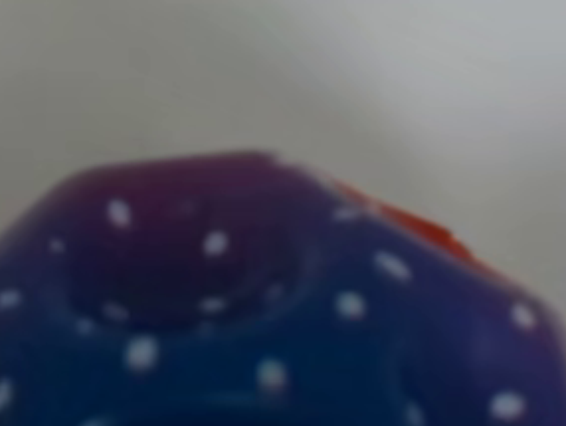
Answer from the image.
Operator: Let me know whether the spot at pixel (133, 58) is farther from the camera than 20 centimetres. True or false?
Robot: False.
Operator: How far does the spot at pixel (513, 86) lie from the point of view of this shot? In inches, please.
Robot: 5.4 inches.
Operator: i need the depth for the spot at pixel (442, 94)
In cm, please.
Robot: 13.7 centimetres.
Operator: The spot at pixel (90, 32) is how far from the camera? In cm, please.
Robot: 13.5 centimetres.
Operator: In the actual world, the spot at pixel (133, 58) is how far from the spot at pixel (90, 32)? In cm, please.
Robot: 0.6 centimetres.
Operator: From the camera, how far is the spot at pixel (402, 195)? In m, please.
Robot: 0.134 metres.
